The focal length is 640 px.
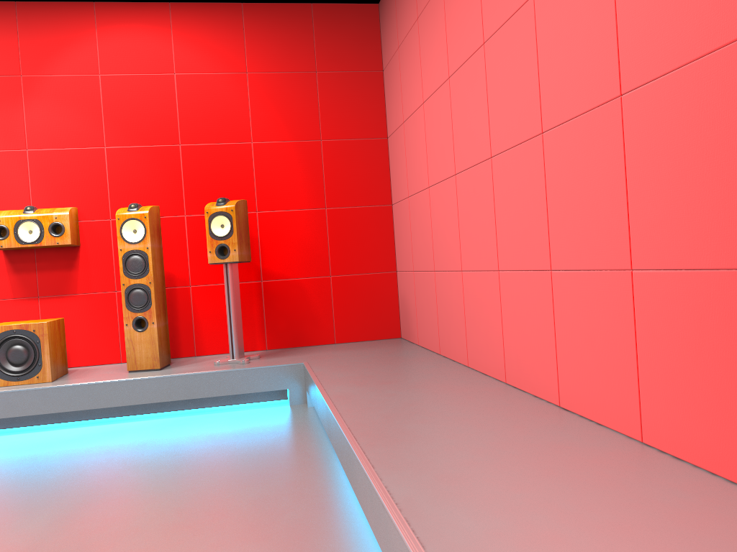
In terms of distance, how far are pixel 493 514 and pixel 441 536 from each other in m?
0.16

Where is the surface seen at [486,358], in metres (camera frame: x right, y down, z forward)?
(0.56, 0.39, 3.03)

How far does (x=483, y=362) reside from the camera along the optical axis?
10.1 ft

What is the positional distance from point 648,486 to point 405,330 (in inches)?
124

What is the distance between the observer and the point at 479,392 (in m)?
2.67

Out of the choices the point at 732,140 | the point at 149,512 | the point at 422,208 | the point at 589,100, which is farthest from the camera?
the point at 422,208

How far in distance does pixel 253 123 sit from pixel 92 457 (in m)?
2.55

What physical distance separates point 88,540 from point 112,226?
2.79 meters

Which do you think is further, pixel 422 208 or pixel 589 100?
pixel 422 208

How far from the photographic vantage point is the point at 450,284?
351 cm

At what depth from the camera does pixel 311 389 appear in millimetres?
3417

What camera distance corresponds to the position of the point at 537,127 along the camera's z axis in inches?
92.2

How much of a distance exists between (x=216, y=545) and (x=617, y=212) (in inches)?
61.4

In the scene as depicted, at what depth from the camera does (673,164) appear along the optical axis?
5.31 feet

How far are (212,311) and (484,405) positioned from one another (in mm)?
2622

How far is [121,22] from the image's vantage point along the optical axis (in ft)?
14.5

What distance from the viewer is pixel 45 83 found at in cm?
433

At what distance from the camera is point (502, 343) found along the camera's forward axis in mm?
2825

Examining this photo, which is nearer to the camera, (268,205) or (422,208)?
(422,208)

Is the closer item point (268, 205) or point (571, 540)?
point (571, 540)

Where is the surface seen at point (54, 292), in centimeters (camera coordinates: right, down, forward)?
(-214, 12, 434)

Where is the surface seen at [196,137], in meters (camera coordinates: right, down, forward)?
(-1.21, -0.98, 4.51)

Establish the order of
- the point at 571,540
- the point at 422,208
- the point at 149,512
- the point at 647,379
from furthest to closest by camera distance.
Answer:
the point at 422,208 > the point at 149,512 > the point at 647,379 > the point at 571,540
